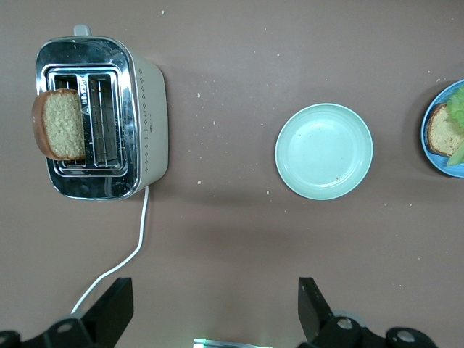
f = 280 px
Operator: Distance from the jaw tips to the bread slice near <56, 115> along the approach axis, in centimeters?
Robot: Looks like 25.0 cm.
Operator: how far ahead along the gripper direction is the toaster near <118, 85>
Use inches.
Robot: Looks like 10.5 in.
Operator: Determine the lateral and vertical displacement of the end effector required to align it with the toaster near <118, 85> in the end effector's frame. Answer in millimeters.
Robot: To line the gripper up with the toaster near <118, 85> in its own frame, it should move 162 mm to the left and 176 mm up.
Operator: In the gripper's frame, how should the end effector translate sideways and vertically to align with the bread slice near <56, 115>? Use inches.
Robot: Go 9.7 in to the left and 5.1 in up.
